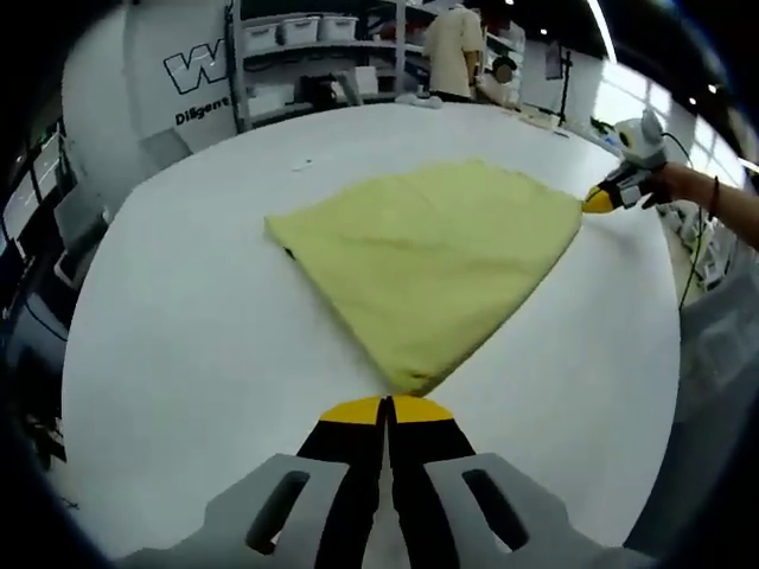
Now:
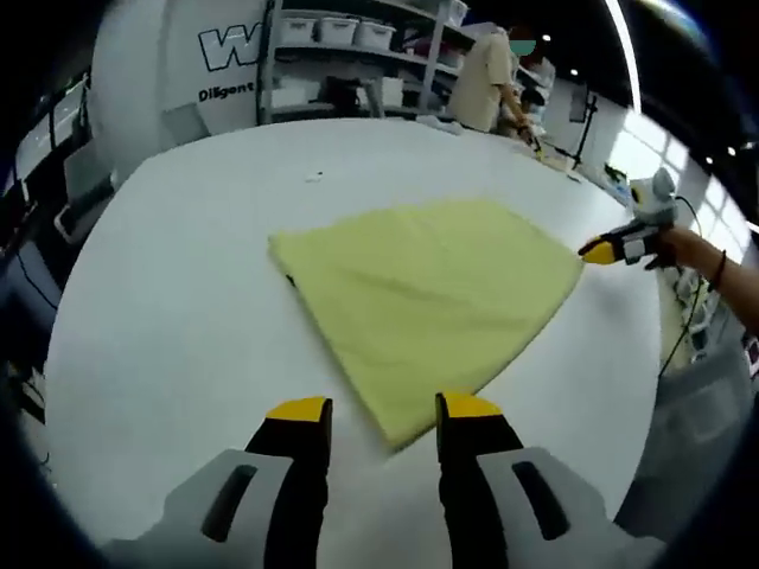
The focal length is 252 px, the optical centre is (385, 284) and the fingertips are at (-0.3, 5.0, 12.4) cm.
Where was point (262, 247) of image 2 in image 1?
[258, 229]
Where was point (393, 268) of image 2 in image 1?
[388, 229]
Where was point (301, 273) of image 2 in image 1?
[298, 244]
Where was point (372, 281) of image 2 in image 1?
[369, 243]
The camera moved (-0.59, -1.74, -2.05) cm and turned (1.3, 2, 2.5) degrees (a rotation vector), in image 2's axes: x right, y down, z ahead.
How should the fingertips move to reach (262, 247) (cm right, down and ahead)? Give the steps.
In image 1: (258, 229)
Lens distortion: too large to triangulate
Depth by eye ≈ 27.8 cm
Right of the camera ≈ -14.9 cm
Down from the camera ≈ -4.5 cm
Offset = (right, down, depth) - fingertips = (-14.9, -4.5, 27.8) - (-0.3, 5.0, 12.4) = (-14.6, -9.5, 15.4) cm
Is that point where the fingertips would close? no
